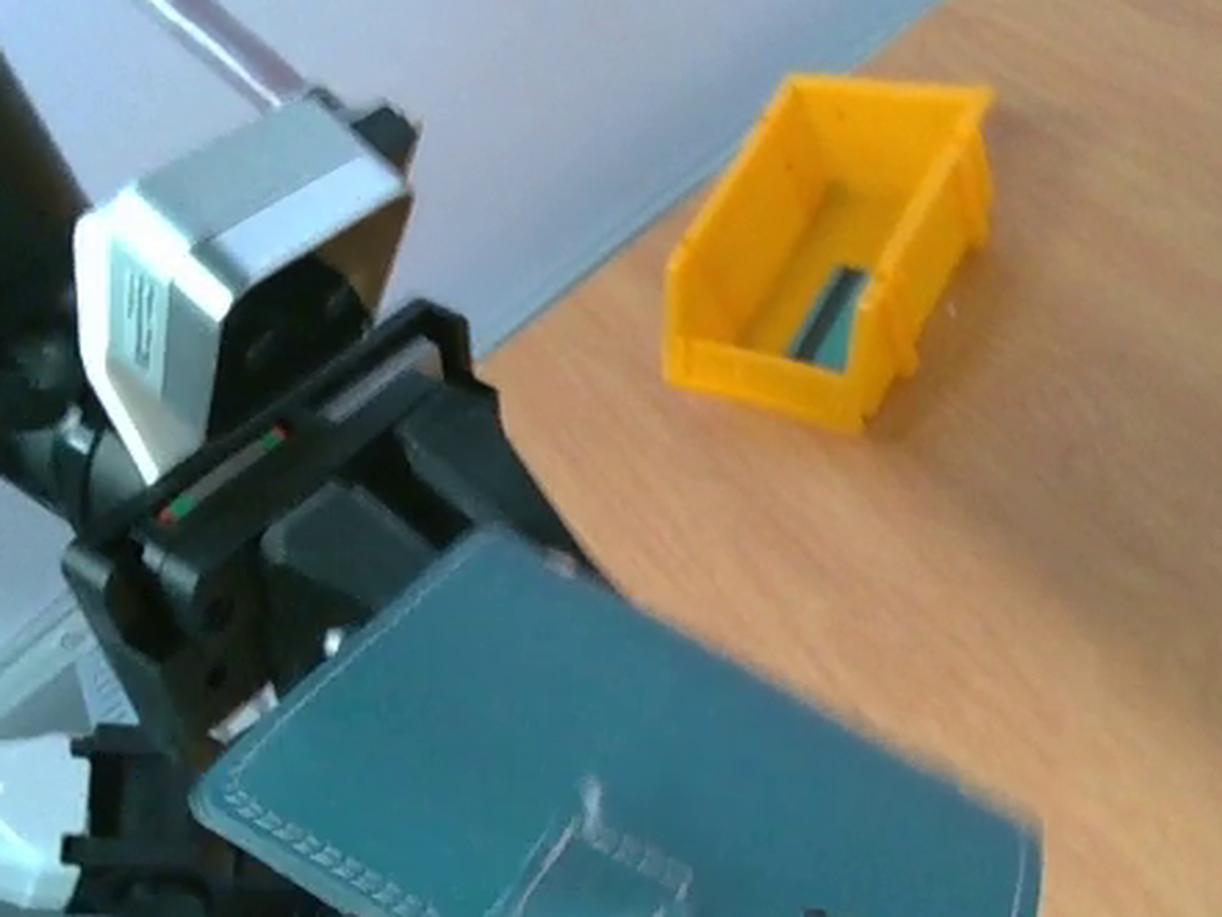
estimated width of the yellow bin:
12.9 cm
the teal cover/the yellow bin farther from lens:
the yellow bin
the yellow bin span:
18.4 cm
